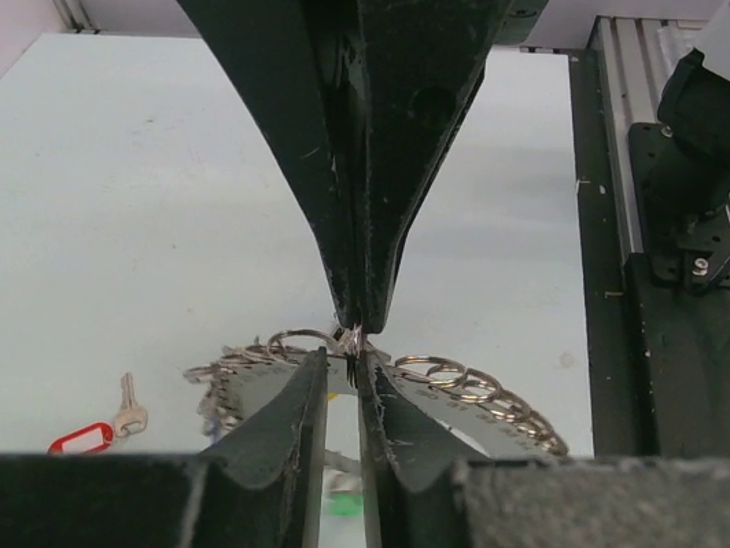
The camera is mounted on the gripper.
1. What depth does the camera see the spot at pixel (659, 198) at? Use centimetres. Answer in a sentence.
Looking through the camera, the spot at pixel (659, 198) is about 48.2 centimeters away.
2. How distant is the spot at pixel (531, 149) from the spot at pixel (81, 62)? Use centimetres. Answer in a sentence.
Taking depth into account, the spot at pixel (81, 62) and the spot at pixel (531, 149) are 57.1 centimeters apart.
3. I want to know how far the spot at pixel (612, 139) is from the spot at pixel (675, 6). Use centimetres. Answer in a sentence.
Between the spot at pixel (612, 139) and the spot at pixel (675, 6), the distance is 24.1 centimeters.
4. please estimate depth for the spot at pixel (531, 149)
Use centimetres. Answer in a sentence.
The spot at pixel (531, 149) has a depth from the camera of 56.0 centimeters.
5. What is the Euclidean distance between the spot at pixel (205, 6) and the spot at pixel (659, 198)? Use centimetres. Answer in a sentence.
Between the spot at pixel (205, 6) and the spot at pixel (659, 198), the distance is 49.2 centimeters.
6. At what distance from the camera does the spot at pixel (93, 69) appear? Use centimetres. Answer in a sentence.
From where the picture was taken, the spot at pixel (93, 69) is about 67.7 centimeters away.
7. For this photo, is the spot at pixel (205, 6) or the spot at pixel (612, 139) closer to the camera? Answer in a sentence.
In the depth comparison of the spot at pixel (205, 6) and the spot at pixel (612, 139), the closer one is the spot at pixel (205, 6).
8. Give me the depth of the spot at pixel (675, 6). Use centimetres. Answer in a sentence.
The picture puts the spot at pixel (675, 6) at a depth of 67.3 centimeters.
